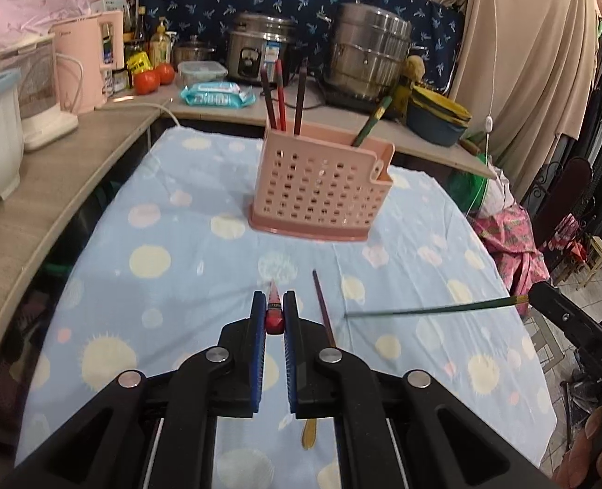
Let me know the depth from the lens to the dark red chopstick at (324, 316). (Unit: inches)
12.8 in.
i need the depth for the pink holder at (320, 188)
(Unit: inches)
Approximately 14.2 in.
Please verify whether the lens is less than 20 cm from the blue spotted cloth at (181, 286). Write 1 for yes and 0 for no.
0
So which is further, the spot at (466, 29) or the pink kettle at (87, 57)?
Looks like the spot at (466, 29).
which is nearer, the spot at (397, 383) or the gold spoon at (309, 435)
It's the spot at (397, 383).
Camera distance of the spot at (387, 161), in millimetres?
About 401 mm.
